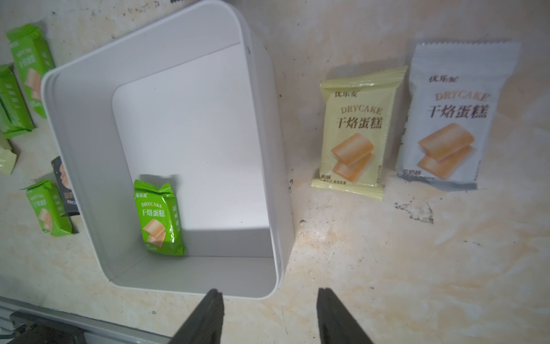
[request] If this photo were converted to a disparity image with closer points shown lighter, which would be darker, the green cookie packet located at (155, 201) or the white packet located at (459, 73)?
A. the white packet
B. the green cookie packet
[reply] B
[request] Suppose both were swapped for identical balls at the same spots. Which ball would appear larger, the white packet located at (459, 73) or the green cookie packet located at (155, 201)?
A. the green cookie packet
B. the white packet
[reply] B
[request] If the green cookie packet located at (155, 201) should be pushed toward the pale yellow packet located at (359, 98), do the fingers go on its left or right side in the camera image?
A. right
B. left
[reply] B
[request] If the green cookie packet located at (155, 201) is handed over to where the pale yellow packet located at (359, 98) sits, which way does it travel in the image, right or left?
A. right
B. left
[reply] A
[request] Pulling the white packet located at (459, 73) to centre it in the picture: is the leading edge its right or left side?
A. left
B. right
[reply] A
